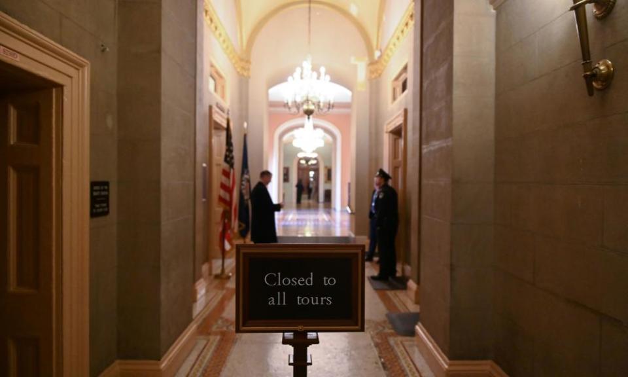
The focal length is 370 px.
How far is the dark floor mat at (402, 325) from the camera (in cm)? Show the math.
Edge pixels: (386, 316), (419, 316)
Actual size ~ 35.7 cm
Size in the image = 419 - 386 = 33 px
Depth = focal length * actual size / size in the image = 370 * 35.7 / 33 = 400.3 cm
